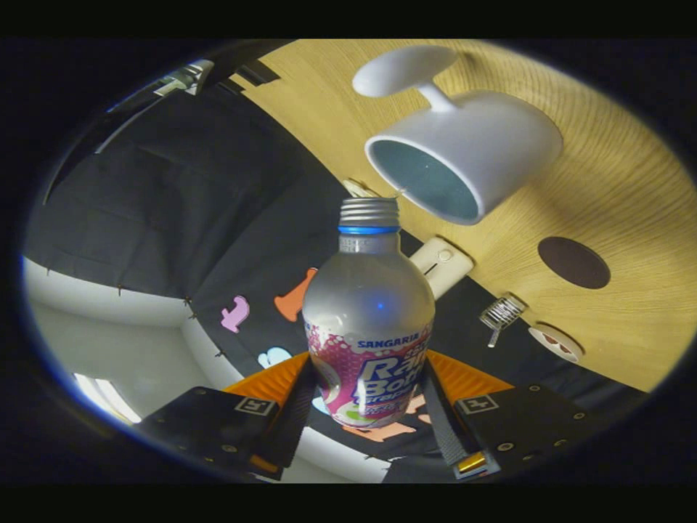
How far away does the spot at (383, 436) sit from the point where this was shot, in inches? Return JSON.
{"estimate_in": 30.5}

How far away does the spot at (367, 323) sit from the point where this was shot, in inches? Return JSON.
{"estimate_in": 3.5}

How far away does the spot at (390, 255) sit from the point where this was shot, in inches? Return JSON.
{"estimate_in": 4.1}

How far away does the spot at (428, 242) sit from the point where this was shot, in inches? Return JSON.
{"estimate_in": 20.1}

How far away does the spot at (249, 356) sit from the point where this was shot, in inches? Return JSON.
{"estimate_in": 39.2}

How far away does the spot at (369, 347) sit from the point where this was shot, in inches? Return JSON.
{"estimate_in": 3.6}

